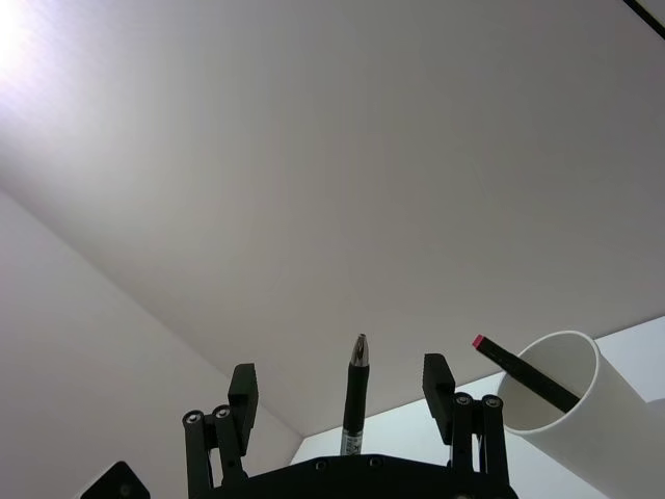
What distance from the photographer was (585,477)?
0.28m

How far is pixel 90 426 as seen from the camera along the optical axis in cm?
79.4

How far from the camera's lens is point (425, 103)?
0.37 metres

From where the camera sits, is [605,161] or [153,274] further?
[153,274]

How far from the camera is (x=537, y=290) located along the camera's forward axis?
440 mm

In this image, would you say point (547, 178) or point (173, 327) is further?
point (173, 327)

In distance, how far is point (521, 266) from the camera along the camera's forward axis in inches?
16.96

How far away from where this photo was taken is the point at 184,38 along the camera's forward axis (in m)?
0.44

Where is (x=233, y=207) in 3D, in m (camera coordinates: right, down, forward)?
(-0.137, -0.060, 0.580)

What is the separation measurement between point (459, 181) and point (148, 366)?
2.568 ft

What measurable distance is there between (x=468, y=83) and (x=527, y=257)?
0.620 ft

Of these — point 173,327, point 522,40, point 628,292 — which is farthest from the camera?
point 173,327

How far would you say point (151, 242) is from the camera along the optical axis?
2.448 feet

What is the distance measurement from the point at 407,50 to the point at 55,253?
901 mm

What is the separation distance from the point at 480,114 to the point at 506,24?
2.83 inches

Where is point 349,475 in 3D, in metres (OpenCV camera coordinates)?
(0.005, 0.060, 0.109)

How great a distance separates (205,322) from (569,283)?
0.68 m

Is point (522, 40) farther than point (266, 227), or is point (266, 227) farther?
point (266, 227)

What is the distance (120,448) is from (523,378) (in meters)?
0.80

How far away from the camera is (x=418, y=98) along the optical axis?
0.37 metres

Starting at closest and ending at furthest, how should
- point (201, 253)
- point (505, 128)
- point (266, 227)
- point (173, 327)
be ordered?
point (505, 128), point (266, 227), point (201, 253), point (173, 327)

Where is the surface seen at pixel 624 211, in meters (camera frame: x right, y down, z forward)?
(0.255, -0.033, 0.350)

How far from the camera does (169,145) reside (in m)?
0.56
